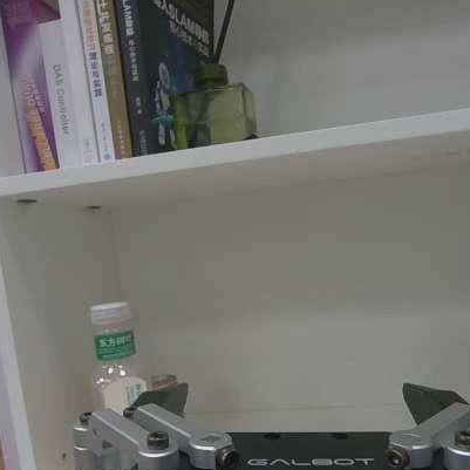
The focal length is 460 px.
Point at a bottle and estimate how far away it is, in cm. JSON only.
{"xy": [215, 115], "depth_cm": 53.5}
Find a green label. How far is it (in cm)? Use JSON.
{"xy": [118, 345], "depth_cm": 48.6}
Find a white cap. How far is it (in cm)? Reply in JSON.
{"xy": [115, 312], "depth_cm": 48.5}
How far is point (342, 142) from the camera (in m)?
0.403
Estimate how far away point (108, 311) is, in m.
0.484
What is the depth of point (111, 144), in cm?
49.3
